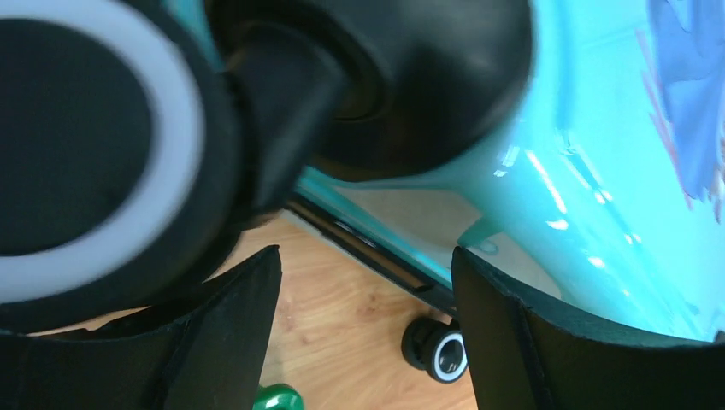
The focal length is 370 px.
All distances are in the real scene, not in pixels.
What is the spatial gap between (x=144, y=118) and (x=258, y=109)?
0.90 inches

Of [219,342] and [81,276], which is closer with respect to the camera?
[81,276]

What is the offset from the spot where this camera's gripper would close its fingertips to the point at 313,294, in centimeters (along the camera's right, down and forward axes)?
(-4.7, 5.7, 17.0)

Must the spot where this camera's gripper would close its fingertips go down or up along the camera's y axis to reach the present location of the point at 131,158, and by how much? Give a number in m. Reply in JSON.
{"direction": "up", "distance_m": 0.026}

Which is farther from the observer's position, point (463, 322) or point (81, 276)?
point (463, 322)

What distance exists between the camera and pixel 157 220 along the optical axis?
2.58 inches

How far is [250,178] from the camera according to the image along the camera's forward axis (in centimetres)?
7.9

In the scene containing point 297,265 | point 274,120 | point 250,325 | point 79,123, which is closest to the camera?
point 79,123

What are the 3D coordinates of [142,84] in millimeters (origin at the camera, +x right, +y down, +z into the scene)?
(-40, -22, 64)

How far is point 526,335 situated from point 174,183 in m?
0.078

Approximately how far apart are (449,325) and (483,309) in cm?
29.9

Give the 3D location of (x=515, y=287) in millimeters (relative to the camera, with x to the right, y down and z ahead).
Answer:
(39, 21, 99)

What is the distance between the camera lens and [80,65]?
0.197 ft

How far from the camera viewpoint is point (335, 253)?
330 mm

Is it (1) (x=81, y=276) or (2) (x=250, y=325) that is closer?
(1) (x=81, y=276)

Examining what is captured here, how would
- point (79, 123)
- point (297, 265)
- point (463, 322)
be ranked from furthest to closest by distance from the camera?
point (297, 265) > point (463, 322) > point (79, 123)

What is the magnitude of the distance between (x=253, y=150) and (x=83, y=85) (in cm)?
3.0

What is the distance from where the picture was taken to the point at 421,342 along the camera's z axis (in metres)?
0.369

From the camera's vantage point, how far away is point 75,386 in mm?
48

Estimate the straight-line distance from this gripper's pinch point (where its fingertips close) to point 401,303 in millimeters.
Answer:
248

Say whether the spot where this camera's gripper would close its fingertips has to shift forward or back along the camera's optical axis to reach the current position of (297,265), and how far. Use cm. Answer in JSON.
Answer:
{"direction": "forward", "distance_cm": 15.9}

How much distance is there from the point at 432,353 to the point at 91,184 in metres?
0.348

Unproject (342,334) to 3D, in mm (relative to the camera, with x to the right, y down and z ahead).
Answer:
(-25, 116, 339)

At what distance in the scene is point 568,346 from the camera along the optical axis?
0.064 m

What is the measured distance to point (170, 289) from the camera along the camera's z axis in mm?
78

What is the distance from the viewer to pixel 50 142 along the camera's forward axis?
59 mm

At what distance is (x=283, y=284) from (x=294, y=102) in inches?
9.51
